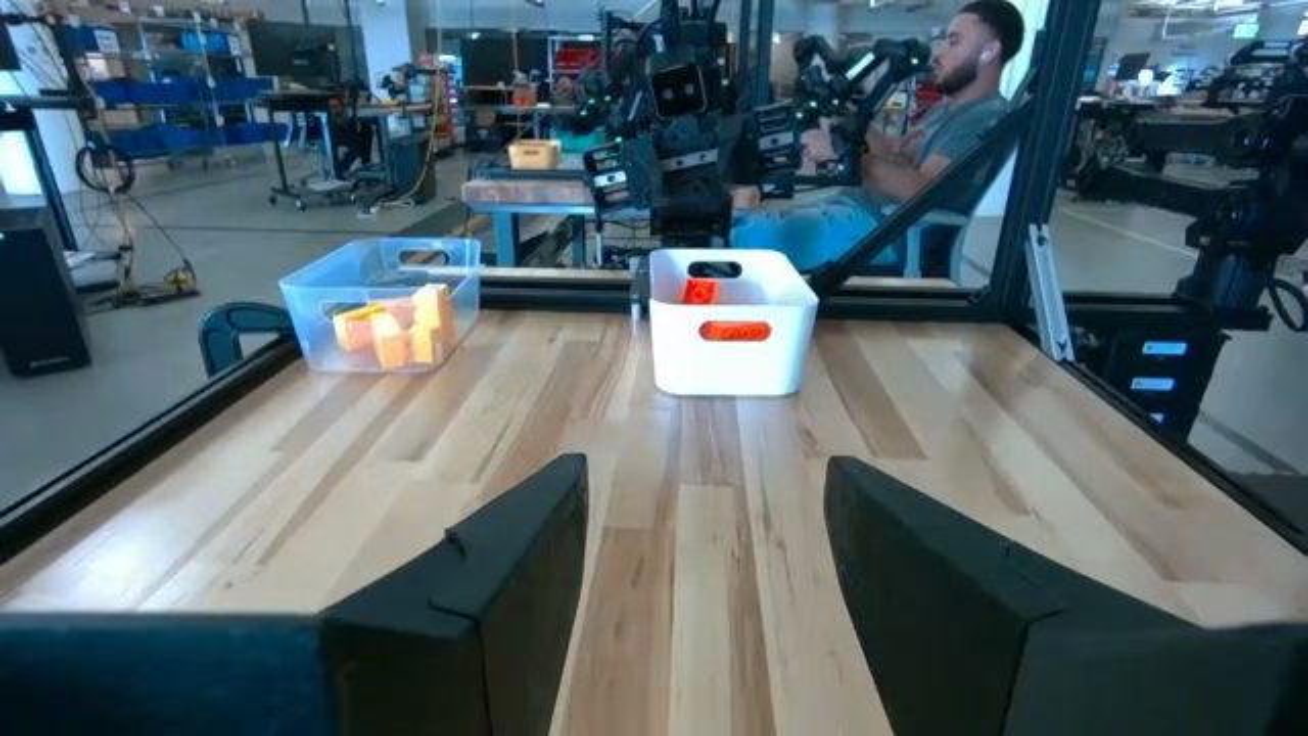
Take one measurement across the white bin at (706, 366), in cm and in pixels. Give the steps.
Actual size ≈ 12.9 cm
Opposite edges: (652, 323), (812, 323)
Size in the image = 812 - 652 = 160 px
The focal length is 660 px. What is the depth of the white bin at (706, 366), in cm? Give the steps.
Distance from the camera = focal length * actual size / size in the image = 660 * 12.9 / 160 = 53.2 cm
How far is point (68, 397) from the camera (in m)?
2.42
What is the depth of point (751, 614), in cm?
33.4
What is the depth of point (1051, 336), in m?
0.67
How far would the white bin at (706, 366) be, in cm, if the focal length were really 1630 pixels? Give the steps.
Distance from the camera = focal length * actual size / size in the image = 1630 * 12.9 / 160 = 131.4 cm
